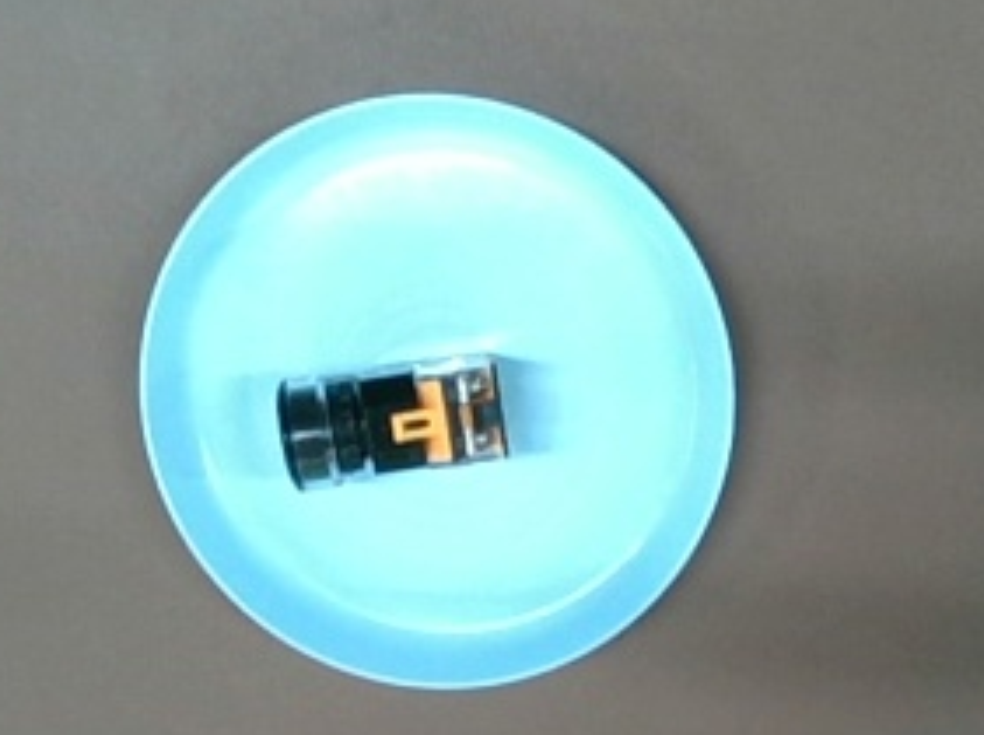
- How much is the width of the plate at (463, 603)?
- 7 in
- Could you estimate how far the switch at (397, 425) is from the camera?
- 16 in
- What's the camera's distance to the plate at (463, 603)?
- 18 in
